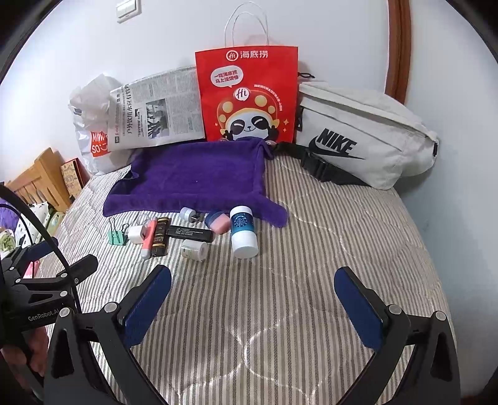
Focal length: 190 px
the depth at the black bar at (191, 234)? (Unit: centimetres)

29.7cm.

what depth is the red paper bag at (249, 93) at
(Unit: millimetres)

379mm.

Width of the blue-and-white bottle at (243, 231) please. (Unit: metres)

0.034m.

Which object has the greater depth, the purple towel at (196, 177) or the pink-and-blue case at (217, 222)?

The purple towel.

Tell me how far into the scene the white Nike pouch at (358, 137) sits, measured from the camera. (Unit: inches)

12.9in.

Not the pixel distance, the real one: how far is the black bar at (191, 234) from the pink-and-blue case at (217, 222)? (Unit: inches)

1.8in.

